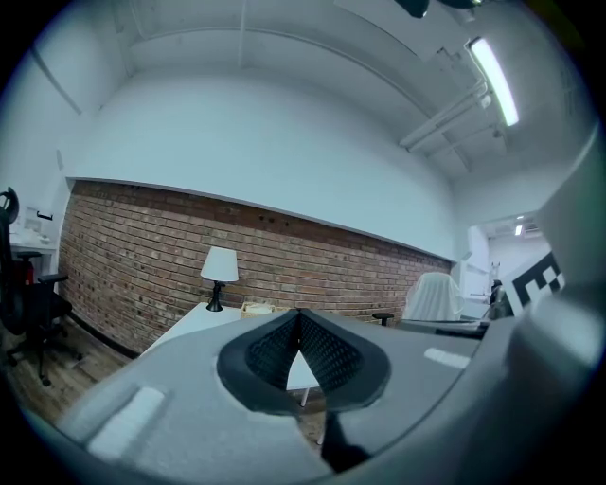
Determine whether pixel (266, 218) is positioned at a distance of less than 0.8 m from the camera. no
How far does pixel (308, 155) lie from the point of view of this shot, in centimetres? approximately 102.8 cm
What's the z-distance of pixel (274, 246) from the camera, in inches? approximately 39.9 in
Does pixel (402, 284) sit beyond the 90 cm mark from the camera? yes
